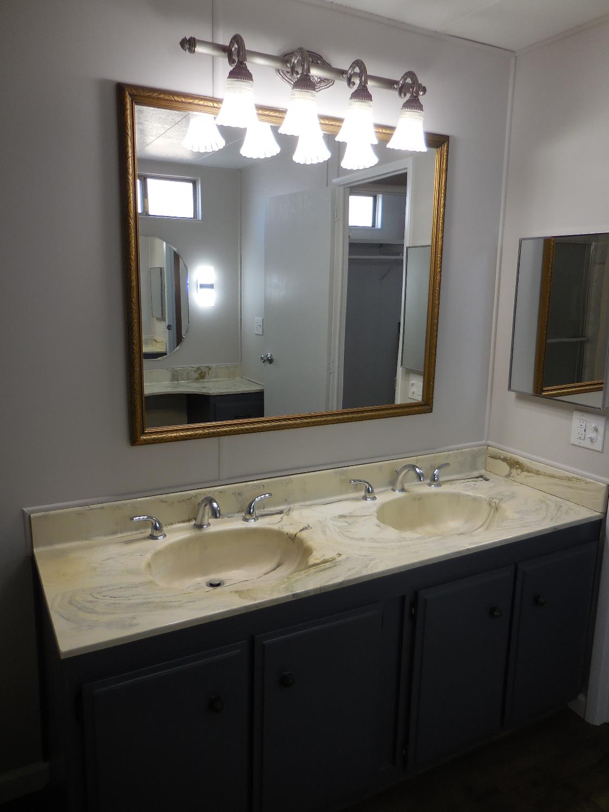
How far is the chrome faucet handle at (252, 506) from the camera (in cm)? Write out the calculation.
Opposite edges: (267, 492), (248, 522)
Physical size: about 10.8 cm
Apparent size = sqrt((267 - 248)^2 + (522 - 492)^2) = 36 px
Focal length: about 590 px
Distance = focal length * physical size / apparent size = 590 * 10.8 / 36 = 177.0 cm
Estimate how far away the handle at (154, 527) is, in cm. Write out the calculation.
Opposite edges: (138, 515), (163, 539)
Physical size: about 9.5 cm
Apparent size = sqrt((163 - 138)^2 + (539 - 515)^2) = 35 px
Distance = focal length * physical size / apparent size = 590 * 9.5 / 35 = 160.1 cm
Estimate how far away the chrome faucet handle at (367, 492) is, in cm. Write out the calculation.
Opposite edges: (356, 478), (374, 500)
Physical size: about 9.5 cm
Apparent size = sqrt((374 - 356)^2 + (500 - 478)^2) = 28 px
Distance = focal length * physical size / apparent size = 590 * 9.5 / 28 = 200.2 cm
